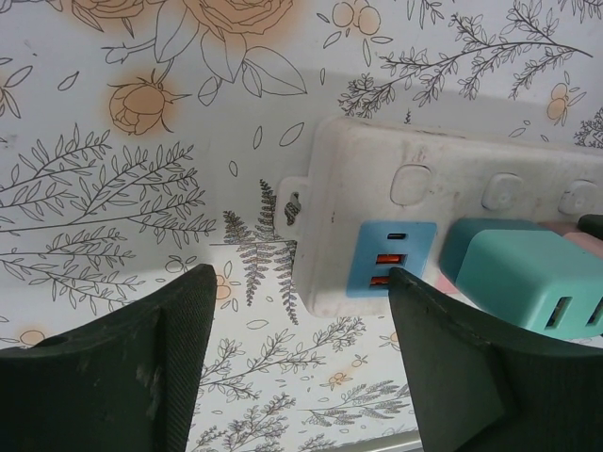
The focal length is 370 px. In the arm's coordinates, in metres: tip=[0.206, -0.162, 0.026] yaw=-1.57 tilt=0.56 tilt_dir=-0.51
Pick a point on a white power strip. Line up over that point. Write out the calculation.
White power strip: at (373, 169)
Spot straight below the gripper: (301, 273)
Offset right in the picture ≈ 0.023 m
Offset up in the picture ≈ 0.043 m
Picture right, in the arm's axes = (cos(yaw), sin(yaw)) = (cos(-1.57), sin(-1.57)) = (0.001, -1.000)
Picture up, in the arm's axes = (-sin(yaw), cos(yaw)) = (1.000, 0.001)
Move = offset right × picture right + offset up × picture up = 0.023 × (0.001, -1.000) + 0.043 × (1.000, 0.001) = (0.043, -0.023) m
Goal = tip + move = (0.206, -0.162) + (0.043, -0.023) = (0.249, -0.185) m
Length of the move = √(0.043² + (-0.023)²) = 0.049 m
Lined up before the move (within 0.02 m)? 0.049 ≥ 0.02, so no
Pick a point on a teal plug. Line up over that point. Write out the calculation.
Teal plug: at (529, 277)
Spot straight below the gripper: (301, 273)
Offset right in the picture ≈ 0.059 m
Offset up in the picture ≈ 0.016 m
Picture right, in the arm's axes = (cos(yaw), sin(yaw)) = (cos(-1.57), sin(-1.57)) = (0.001, -1.000)
Picture up, in the arm's axes = (-sin(yaw), cos(yaw)) = (1.000, 0.001)
Move = offset right × picture right + offset up × picture up = 0.059 × (0.001, -1.000) + 0.016 × (1.000, 0.001) = (0.016, -0.059) m
Goal = tip + move = (0.206, -0.162) + (0.016, -0.059) = (0.222, -0.221) m
Length of the move = √(0.016² + (-0.059)²) = 0.061 m
Lined up before the move (within 0.02 m)? 0.061 ≥ 0.02, so no
